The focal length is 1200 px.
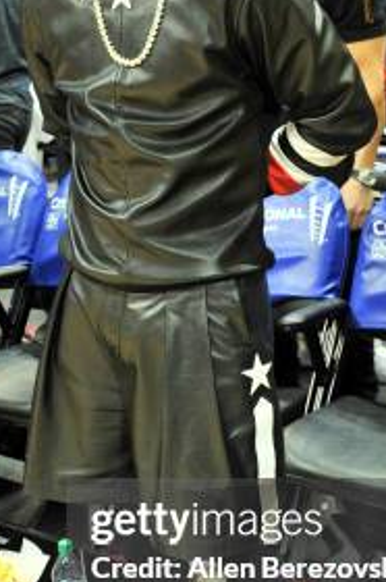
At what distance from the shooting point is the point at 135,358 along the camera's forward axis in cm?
190

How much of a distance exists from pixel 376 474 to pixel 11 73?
2.74 m

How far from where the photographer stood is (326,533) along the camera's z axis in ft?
9.03

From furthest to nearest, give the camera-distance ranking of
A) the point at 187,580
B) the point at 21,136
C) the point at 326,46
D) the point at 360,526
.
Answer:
the point at 21,136 → the point at 360,526 → the point at 187,580 → the point at 326,46

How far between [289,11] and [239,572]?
0.89 m

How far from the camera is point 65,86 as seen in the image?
76.0 inches

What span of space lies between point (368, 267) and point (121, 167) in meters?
1.31

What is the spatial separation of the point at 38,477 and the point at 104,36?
0.75m

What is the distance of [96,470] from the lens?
1987 millimetres

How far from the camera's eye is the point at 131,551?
7.34ft

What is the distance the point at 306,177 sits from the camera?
1986 mm

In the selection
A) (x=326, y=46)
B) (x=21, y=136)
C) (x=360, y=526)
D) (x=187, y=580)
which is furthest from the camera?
(x=21, y=136)

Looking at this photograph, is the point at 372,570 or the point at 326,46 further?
the point at 372,570

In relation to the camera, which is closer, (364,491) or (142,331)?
(142,331)

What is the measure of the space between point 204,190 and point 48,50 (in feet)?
1.20

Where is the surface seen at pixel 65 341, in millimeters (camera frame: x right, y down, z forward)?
(-214, 85, 2008)

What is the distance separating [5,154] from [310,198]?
1.07 m

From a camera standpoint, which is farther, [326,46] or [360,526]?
[360,526]

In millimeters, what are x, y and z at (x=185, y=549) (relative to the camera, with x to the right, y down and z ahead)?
(-12, 437, 2023)

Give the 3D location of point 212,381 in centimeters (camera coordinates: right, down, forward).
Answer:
(3, 14, 187)

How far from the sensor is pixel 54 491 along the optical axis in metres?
2.03

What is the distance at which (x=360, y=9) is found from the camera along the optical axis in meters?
3.42

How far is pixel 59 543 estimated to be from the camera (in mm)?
2834
